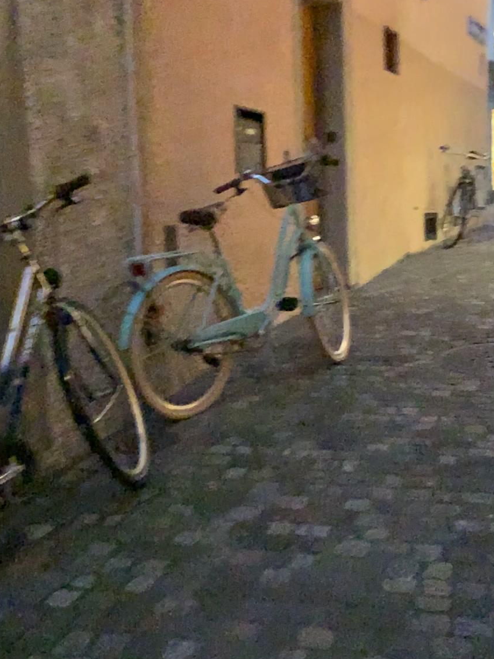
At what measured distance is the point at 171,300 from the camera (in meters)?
4.12

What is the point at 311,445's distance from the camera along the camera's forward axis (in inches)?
140

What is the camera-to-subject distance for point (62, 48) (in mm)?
3560

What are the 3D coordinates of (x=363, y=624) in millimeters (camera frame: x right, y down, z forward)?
(290, 731, 2279)

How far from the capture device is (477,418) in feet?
12.4

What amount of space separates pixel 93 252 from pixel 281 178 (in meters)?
1.44

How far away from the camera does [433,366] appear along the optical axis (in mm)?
4570

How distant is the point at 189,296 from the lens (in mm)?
4130

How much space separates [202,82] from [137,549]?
2.80 m

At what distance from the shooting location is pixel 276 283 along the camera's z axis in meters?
4.46

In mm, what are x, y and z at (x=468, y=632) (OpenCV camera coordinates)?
(533, 729, 2200)

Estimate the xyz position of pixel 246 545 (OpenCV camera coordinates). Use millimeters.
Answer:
(-2, 642, 2745)

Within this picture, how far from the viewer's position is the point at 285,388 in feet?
14.4

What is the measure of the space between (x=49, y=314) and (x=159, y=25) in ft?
6.11

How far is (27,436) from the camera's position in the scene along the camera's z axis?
3.35 meters

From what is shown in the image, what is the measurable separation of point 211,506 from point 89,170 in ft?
4.89
